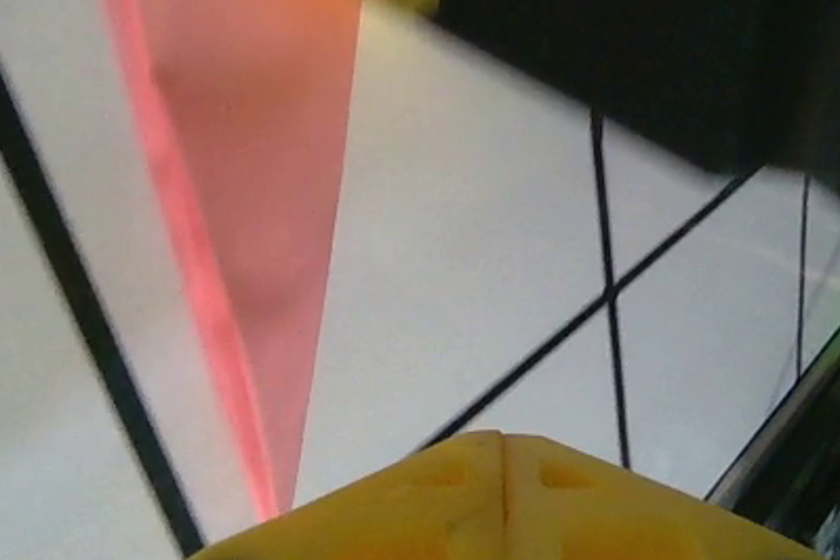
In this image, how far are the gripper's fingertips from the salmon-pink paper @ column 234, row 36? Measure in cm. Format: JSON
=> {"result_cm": 6.2}
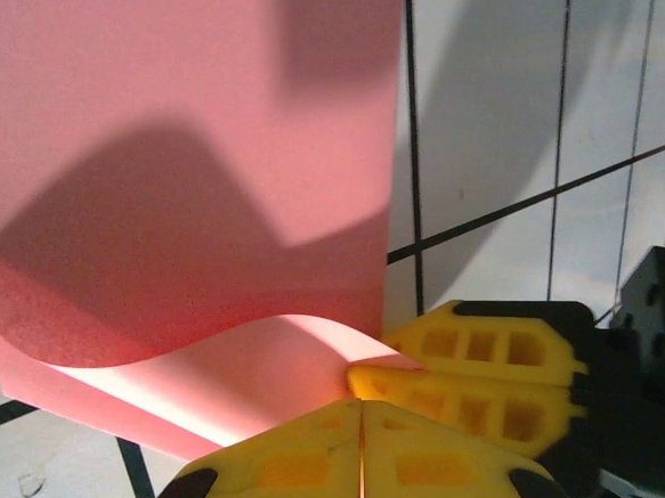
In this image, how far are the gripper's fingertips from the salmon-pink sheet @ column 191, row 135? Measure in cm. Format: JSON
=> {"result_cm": 7.1}
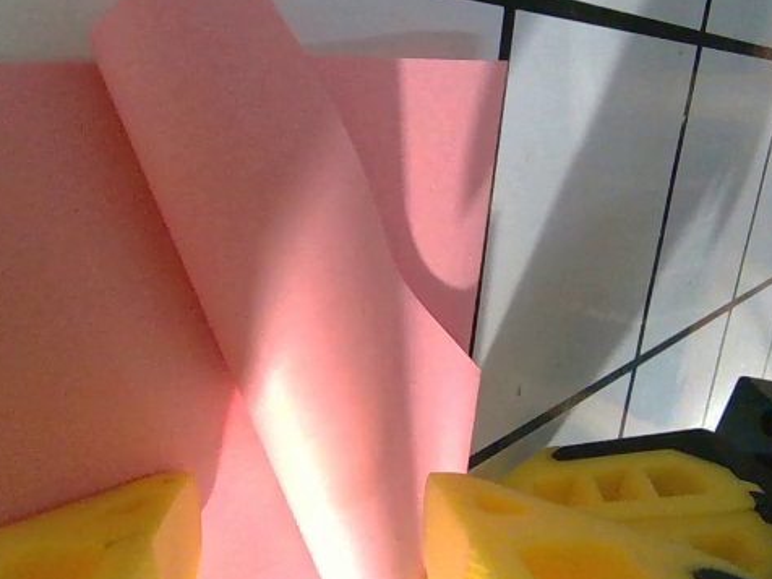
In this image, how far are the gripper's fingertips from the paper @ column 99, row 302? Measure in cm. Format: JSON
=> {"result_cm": 4.3}
